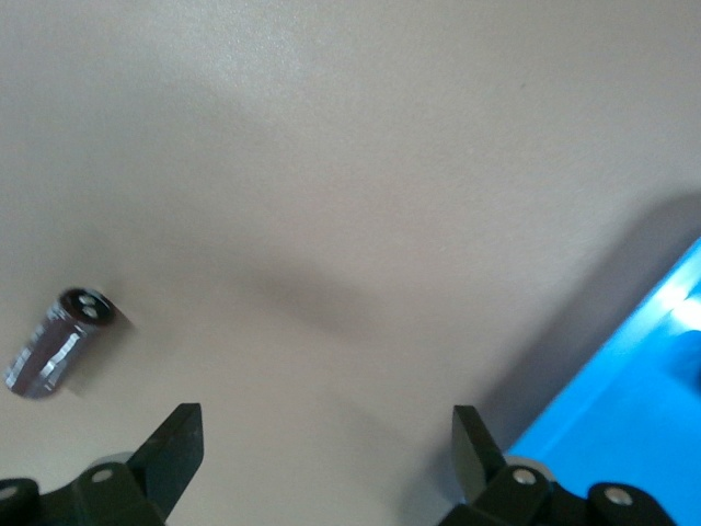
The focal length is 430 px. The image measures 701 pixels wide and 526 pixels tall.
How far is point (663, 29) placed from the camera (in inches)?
7.91

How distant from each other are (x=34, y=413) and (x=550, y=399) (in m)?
0.313

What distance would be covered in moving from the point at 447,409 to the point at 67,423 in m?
0.235

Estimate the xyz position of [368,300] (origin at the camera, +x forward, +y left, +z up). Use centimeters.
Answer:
(23.5, -0.8, -1.8)

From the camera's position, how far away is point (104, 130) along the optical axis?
0.747ft

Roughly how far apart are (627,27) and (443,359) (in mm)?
189

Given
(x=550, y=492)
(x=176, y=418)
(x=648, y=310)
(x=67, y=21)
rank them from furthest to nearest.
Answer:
(x=67, y=21) > (x=648, y=310) > (x=176, y=418) > (x=550, y=492)

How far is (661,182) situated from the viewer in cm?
21.3

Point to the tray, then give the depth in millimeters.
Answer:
(646,373), 229 millimeters

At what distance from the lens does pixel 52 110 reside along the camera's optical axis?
22.8cm

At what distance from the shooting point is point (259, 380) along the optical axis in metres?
0.249

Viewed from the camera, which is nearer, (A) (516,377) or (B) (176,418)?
(B) (176,418)

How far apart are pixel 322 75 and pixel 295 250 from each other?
0.092 meters

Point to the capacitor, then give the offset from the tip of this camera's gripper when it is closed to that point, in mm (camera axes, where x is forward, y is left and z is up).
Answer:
(60,340), offset (61, 147, 23)

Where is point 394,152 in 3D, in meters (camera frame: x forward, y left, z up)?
(0.220, -0.021, 0.059)

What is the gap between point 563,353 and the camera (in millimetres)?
233

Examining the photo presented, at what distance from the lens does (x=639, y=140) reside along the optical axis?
0.211m

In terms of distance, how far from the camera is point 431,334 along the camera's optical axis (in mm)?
236

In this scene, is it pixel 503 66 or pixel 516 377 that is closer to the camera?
pixel 503 66
